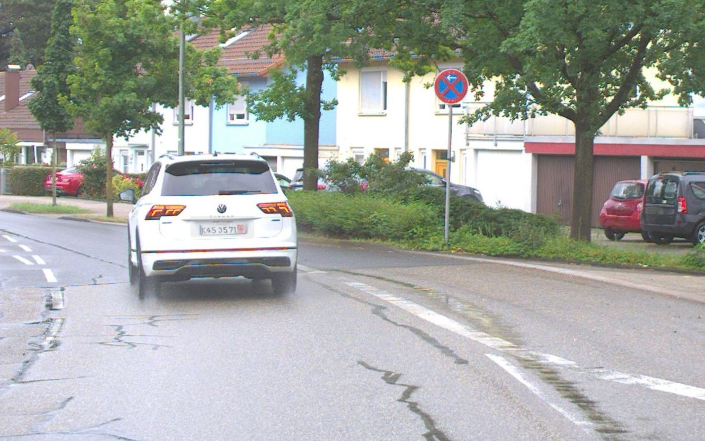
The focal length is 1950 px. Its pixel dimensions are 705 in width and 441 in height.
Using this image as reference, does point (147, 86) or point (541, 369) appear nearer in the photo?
point (541, 369)

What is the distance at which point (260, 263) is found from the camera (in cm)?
2123

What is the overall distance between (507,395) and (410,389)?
0.76m

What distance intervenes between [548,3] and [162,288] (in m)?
16.6

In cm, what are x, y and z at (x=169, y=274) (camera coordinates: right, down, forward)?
(-199, 59, 2139)

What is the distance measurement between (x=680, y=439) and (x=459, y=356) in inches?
185

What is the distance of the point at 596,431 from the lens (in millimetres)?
11068

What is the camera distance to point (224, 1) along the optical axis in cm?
4550

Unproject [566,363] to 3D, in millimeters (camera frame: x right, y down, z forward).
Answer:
(1639, 1087, 14963)

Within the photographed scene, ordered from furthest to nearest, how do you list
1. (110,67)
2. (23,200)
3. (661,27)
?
1. (23,200)
2. (110,67)
3. (661,27)

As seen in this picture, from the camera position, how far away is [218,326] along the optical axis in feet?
61.7

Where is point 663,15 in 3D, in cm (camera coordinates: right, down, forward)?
(548, -359, 3420)

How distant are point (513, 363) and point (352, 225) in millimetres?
21087

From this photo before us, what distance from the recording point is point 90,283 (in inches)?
1028

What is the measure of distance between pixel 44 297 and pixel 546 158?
3438 centimetres

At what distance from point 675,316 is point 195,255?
5.48 meters

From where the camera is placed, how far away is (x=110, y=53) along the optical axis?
55.5 meters

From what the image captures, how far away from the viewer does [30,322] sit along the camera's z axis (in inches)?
780

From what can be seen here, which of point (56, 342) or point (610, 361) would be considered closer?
point (610, 361)

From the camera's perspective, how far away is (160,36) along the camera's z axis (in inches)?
2133

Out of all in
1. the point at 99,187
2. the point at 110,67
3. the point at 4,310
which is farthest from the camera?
the point at 99,187

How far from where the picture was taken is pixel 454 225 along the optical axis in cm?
3324

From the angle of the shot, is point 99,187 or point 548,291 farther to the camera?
point 99,187
